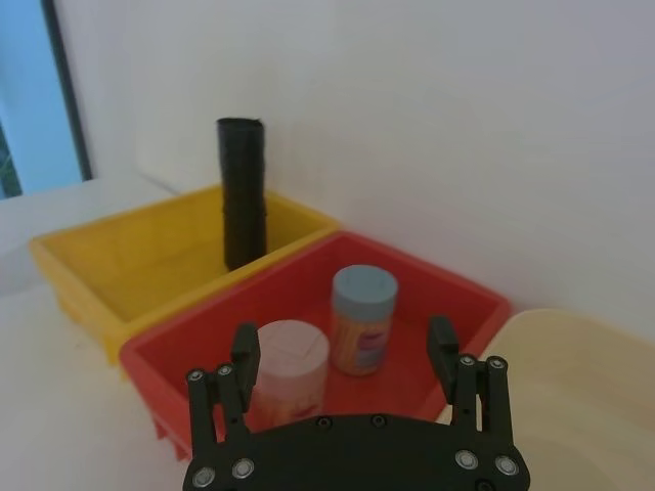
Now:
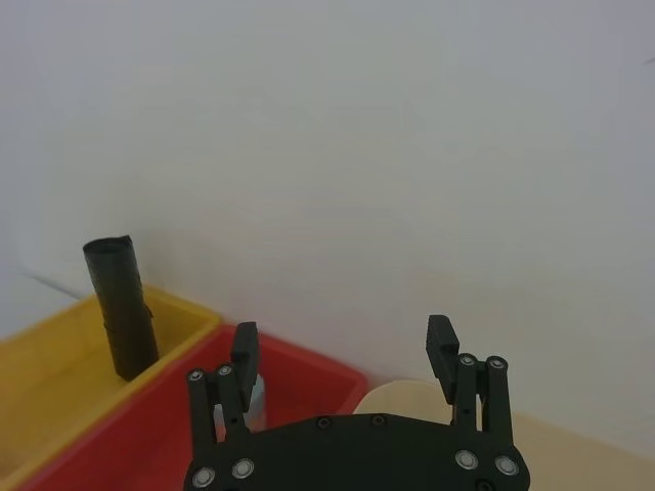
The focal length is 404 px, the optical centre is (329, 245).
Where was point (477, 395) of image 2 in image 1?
on the gripper
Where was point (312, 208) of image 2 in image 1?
[483, 91]
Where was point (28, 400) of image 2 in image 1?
[141, 274]
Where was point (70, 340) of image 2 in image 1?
[183, 226]
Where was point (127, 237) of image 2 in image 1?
[257, 121]
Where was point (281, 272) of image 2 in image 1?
[423, 174]
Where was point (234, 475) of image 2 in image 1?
on the gripper
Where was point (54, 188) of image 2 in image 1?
[182, 79]
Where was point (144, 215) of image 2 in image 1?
[273, 106]
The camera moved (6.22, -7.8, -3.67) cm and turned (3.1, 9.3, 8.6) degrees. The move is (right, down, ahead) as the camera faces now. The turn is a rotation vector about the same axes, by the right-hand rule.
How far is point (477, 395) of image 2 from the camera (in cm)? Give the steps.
Same point in image 1: it moves with the camera, so can't triangulate
Estimated depth ≈ 14.3 cm
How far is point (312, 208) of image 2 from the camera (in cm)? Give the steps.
Same point in image 1: (483, 91)
Lens distortion: small
Without the rotation = (483, 91) rotated by (-3.1, -9.3, -8.6) degrees = (388, 106)
Parallax in y = 106 − 208 = -102 px
Pixels from centre = 106 − 245 = -139 px
Depth = (focal length × move down − pixels from centre × move ahead) / parallax = (404 × (-7.8) − (-139) × (-3.67)) / (-102) = (-3151.2 − 510.13) / (-102) = -3661.33 / (-102) = 35.9 cm
